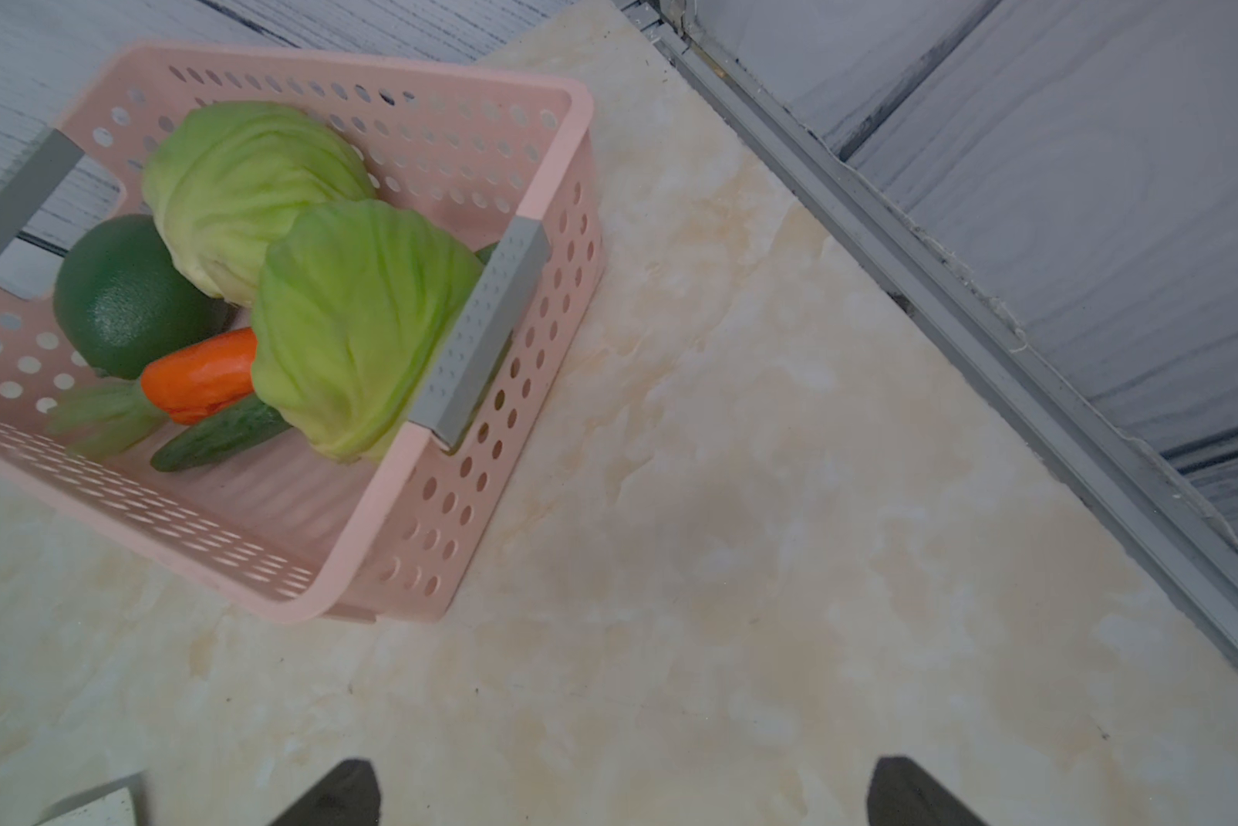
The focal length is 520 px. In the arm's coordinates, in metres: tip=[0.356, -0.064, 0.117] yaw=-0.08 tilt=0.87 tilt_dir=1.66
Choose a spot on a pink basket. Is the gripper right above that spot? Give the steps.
Pink basket: at (308, 536)
Spot straight below the gripper: (680, 723)
Gap right in the picture ≈ -0.172 m
Gap up in the picture ≈ 0.070 m
Picture right, in the arm's axes = (cos(yaw), sin(yaw)) = (cos(-0.08), sin(-0.08)) = (0.997, -0.080)
Picture up, in the arm's axes = (-sin(yaw), cos(yaw)) = (0.080, 0.997)
Move = gap right × picture right + gap up × picture up = -0.172 × (0.997, -0.080) + 0.070 × (0.080, 0.997) = (-0.166, 0.084) m
New position = tip + move = (0.356, -0.064) + (-0.166, 0.084) = (0.190, 0.020) m
Distance to move = √((-0.166)² + 0.084²) = 0.186 m
Lined up (within 0.02 m)? 0.186 ≥ 0.02, so no
